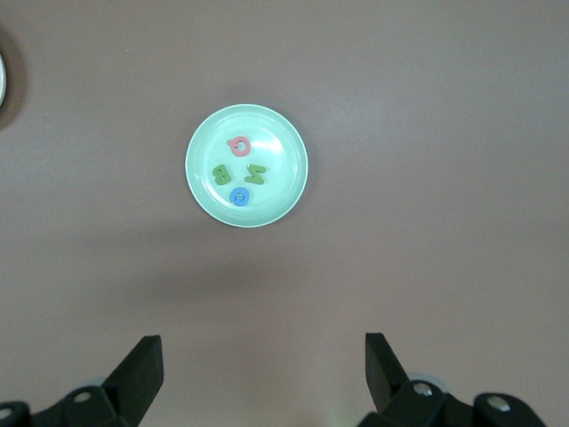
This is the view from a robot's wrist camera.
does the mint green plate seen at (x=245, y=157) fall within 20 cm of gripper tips Nope.
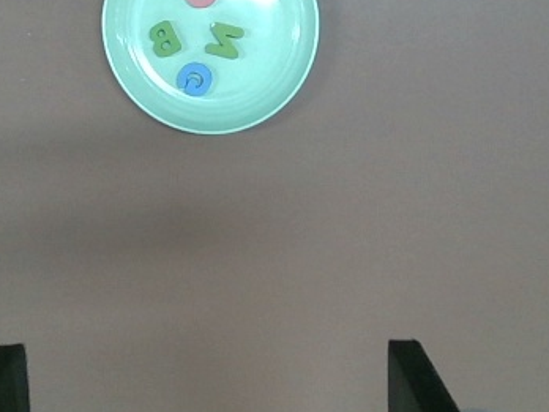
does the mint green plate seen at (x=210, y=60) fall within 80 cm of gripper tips Yep.
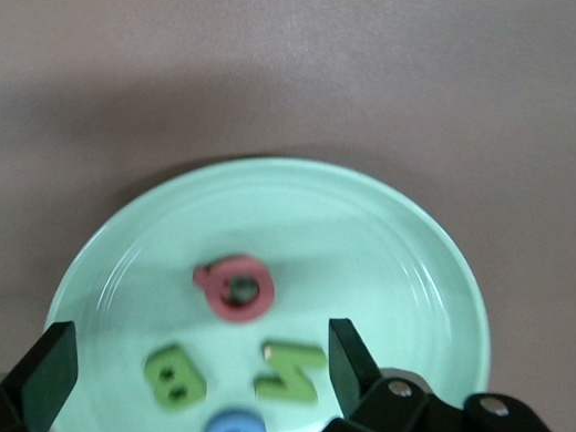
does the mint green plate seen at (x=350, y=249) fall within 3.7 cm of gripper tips Nope.
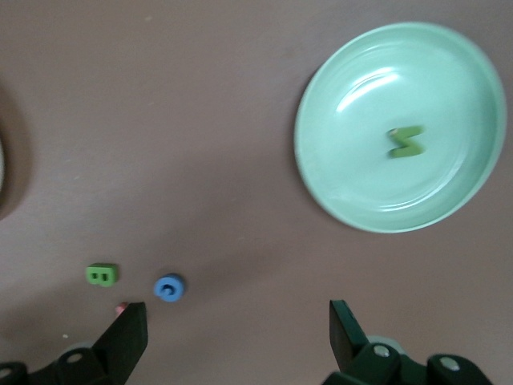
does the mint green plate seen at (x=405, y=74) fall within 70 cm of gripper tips Yep.
